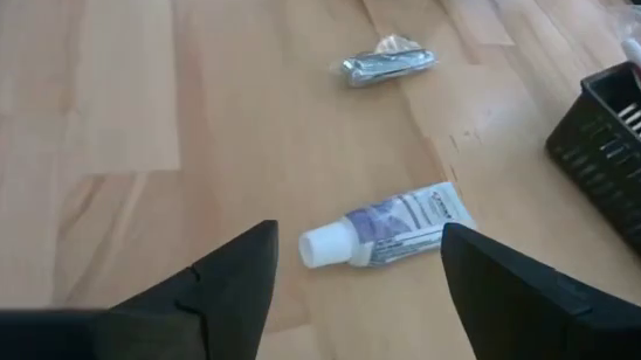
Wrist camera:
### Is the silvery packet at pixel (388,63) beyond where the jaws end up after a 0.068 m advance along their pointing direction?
Yes

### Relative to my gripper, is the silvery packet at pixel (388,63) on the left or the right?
right

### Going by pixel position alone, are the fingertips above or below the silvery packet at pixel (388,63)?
Below

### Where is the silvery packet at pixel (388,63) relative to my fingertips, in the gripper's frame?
0.025 m to the right / 0.034 m up / 0.154 m forward

